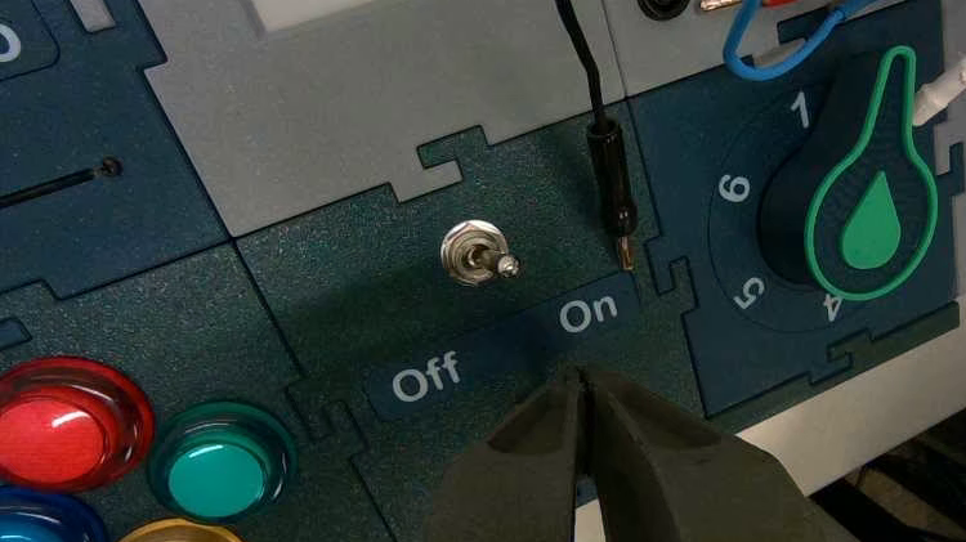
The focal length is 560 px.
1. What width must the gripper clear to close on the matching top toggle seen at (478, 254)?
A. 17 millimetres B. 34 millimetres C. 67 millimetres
A.
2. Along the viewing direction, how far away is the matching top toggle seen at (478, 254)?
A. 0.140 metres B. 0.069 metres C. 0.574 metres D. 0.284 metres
A.
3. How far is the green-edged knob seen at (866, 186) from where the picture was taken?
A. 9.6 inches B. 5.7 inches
B.
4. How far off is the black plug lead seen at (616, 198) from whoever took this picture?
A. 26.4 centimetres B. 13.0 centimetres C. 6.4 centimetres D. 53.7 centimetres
B.
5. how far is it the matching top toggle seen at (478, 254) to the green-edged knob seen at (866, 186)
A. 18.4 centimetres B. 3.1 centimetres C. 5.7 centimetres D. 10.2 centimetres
D.
